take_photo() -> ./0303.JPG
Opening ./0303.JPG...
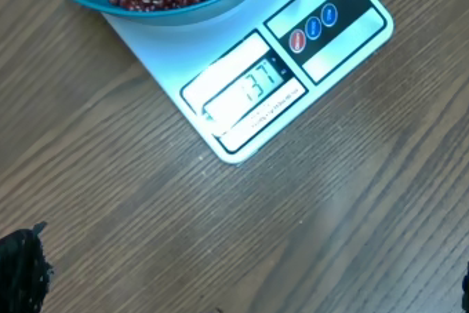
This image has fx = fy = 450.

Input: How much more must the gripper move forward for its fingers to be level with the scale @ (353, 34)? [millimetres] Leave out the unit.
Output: 224
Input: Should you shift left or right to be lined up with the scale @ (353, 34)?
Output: right
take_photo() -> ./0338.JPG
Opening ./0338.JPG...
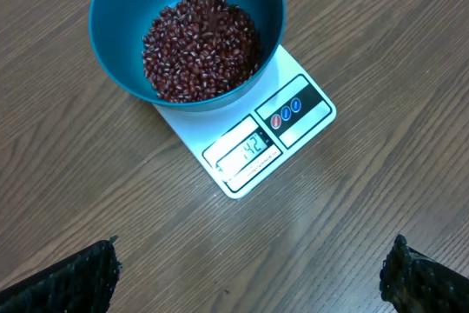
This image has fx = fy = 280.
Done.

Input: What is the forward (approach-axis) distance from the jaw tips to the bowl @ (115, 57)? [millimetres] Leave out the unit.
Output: 197
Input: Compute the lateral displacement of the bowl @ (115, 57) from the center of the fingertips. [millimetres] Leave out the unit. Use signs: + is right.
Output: -126
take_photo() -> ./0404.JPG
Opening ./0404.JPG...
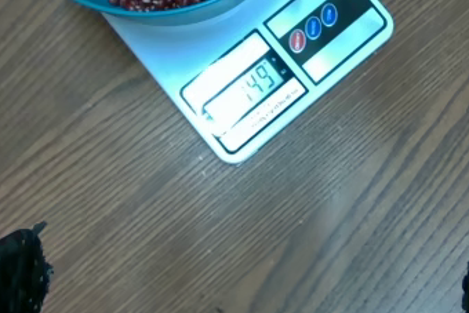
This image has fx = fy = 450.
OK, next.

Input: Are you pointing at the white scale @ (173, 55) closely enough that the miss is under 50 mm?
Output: No
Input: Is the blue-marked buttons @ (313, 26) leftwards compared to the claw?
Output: No
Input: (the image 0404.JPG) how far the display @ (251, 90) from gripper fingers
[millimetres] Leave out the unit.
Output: 207
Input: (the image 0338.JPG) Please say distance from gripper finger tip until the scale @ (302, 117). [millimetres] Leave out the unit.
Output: 230
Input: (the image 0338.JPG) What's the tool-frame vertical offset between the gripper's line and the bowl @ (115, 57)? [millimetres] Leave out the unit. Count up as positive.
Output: 42
